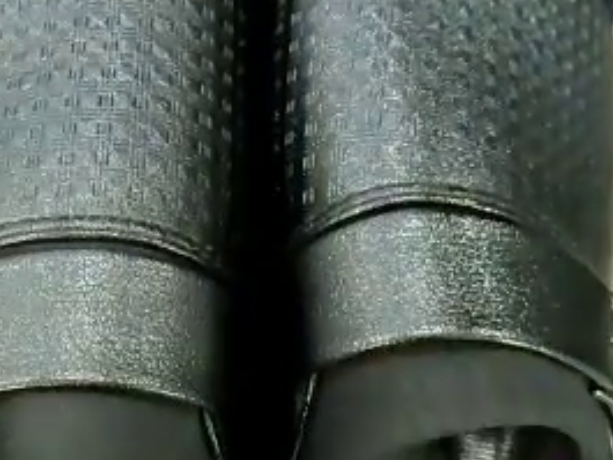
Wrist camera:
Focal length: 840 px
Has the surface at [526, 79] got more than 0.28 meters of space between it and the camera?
no
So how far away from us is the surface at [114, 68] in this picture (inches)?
5.2 inches from the camera.
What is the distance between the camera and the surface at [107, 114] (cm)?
It's 12.9 centimeters away.
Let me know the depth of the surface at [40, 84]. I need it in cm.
Around 12.9 centimeters.
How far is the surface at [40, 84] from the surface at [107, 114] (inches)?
0.5 inches
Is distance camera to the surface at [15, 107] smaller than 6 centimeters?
no
